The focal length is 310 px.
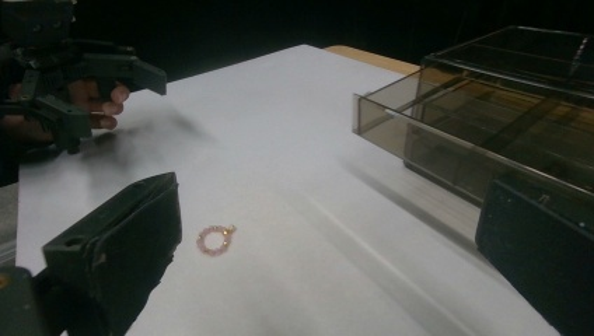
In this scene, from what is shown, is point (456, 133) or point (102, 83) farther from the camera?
point (102, 83)

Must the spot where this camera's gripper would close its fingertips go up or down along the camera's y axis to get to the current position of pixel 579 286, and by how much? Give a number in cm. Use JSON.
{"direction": "down", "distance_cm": 1.7}

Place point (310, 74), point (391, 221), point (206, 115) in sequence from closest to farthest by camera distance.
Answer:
point (391, 221), point (206, 115), point (310, 74)

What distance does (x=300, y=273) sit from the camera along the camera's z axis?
207mm

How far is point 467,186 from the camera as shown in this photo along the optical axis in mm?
160

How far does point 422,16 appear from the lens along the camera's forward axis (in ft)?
4.46

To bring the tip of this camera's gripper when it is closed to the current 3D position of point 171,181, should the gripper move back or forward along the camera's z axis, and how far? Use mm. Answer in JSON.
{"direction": "back", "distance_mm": 31}

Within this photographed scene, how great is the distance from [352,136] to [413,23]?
131.5cm

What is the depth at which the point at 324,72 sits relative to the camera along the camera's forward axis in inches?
19.90

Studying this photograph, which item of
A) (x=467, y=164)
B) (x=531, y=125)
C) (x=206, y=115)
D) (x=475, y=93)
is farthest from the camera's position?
(x=206, y=115)

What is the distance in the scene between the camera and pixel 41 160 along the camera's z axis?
34.4 cm

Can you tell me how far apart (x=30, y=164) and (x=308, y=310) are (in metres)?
0.36

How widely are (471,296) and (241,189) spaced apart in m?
0.19

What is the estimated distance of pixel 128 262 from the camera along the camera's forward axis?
0.06 m

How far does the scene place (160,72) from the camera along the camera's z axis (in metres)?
0.31

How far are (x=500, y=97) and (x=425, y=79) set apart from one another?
0.05 meters

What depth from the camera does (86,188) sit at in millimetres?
297

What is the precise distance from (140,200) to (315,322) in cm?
14.6

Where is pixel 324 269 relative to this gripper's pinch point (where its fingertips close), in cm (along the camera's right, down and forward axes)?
(1.0, 6.3, 9.6)

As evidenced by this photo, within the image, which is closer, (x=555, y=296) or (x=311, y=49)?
(x=555, y=296)

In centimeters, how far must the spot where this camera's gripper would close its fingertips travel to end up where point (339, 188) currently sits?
16.4

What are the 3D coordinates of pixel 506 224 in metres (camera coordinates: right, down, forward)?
(0.054, 0.015, 0.078)

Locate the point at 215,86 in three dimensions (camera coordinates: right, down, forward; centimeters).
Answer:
(-13.2, -13.2, 49.2)

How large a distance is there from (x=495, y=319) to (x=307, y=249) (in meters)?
0.12

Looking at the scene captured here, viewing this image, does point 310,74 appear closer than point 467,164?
No

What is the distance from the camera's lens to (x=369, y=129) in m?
0.20

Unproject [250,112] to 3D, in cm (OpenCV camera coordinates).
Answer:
(-6.2, -7.3, 40.5)
